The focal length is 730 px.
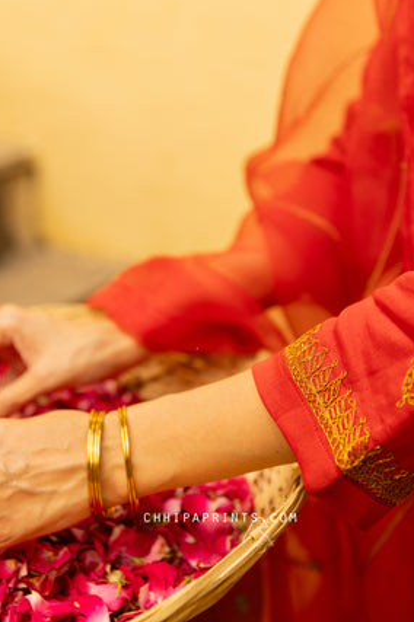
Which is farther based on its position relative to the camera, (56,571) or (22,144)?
(22,144)

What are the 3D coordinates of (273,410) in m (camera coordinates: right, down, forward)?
(0.04, 0.06, 0.48)

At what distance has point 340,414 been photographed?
46 centimetres

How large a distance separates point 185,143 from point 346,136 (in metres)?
0.55

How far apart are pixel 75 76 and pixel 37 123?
12cm

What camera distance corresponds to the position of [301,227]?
74cm

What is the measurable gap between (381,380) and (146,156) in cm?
91

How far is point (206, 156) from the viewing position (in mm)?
1232

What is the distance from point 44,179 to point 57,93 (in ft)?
0.55

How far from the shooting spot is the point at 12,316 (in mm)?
668

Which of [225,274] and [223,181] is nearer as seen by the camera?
[225,274]

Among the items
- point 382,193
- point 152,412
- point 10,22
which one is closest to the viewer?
point 152,412

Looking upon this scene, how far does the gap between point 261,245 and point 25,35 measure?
2.28 feet

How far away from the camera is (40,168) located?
135 centimetres

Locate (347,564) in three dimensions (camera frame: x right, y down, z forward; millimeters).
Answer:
(138, 249, 718)

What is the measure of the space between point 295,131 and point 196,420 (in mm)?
381

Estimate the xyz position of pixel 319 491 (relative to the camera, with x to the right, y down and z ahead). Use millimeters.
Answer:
(73, 116, 470)

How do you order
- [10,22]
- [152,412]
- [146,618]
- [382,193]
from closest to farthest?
[146,618] → [152,412] → [382,193] → [10,22]

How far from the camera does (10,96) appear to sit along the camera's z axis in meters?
1.26

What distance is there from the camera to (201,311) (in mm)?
690

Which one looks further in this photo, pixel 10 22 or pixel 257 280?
pixel 10 22

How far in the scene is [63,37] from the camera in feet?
3.96

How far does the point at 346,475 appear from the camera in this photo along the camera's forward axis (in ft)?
1.52
